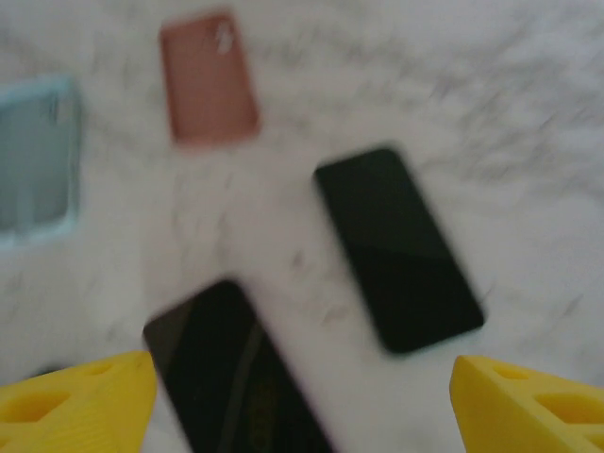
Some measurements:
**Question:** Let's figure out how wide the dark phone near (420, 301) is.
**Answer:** About 6.4 cm

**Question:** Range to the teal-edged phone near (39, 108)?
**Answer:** About 32.3 cm

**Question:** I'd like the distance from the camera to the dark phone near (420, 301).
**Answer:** About 23.3 cm

